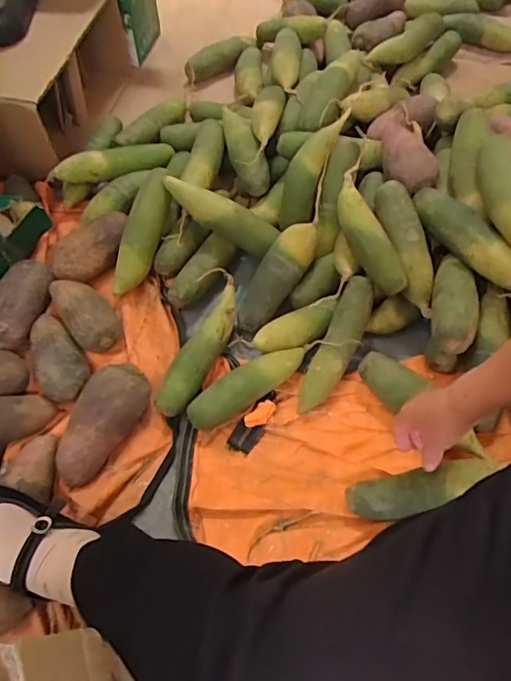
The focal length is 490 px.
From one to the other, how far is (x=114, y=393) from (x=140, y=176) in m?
0.434

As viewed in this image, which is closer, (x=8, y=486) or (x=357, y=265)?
(x=8, y=486)

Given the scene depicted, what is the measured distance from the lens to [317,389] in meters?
0.708

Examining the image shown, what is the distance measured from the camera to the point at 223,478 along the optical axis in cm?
66.2

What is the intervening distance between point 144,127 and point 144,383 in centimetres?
55.5

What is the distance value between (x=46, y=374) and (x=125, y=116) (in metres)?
0.668

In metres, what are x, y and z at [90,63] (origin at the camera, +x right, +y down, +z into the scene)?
(-0.353, -0.592, 1.057)

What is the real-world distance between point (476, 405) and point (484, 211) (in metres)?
0.341

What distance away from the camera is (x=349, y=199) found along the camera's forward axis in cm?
72.4

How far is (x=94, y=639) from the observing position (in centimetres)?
32.2

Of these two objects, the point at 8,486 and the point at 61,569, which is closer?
the point at 61,569

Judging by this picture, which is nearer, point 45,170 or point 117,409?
point 117,409

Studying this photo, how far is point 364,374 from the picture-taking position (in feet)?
2.339

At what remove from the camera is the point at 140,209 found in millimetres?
773

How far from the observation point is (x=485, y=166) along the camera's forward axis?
67.5cm

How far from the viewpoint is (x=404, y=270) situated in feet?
2.326

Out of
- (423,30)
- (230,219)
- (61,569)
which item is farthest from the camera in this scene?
(423,30)

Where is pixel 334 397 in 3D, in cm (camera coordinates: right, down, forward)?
(11.7, 8.4, 72.7)

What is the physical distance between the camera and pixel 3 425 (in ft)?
2.088

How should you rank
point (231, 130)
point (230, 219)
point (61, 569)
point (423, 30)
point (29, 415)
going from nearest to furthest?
point (61, 569) < point (29, 415) < point (230, 219) < point (231, 130) < point (423, 30)

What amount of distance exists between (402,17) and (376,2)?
0.313ft

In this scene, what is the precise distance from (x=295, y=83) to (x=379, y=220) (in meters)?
0.420

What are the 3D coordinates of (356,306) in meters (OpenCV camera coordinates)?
(0.145, -0.049, 0.707)
